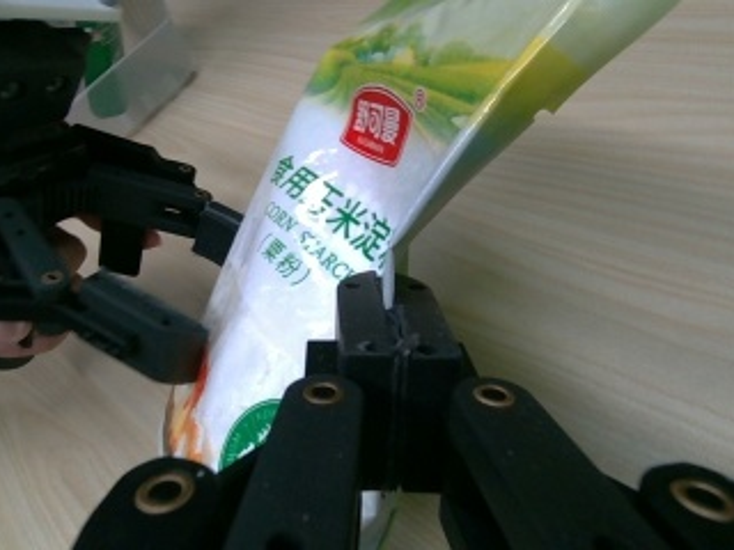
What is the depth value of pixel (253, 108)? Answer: Approximately 14.1 inches.
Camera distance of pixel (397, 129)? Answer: It's about 4.0 inches away.
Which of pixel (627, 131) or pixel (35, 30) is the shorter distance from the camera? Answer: Pixel (35, 30) sits closer.
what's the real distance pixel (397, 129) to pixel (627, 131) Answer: Close to 7.2 inches.
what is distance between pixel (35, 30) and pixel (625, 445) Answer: The distance is about 9.7 inches.
